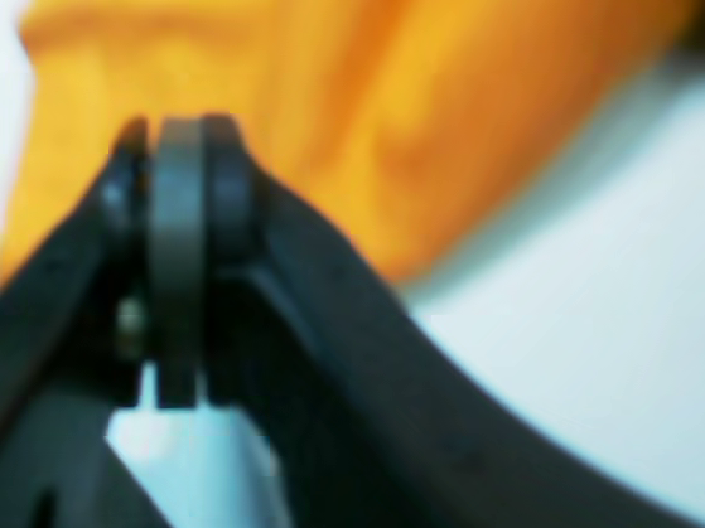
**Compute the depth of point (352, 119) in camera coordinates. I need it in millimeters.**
~135 mm

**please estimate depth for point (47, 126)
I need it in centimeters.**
~15.2 cm

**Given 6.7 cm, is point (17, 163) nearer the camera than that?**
nope

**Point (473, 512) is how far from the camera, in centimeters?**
~5.6 cm

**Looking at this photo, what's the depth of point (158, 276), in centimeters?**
~8.7 cm

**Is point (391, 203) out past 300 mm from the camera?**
nope

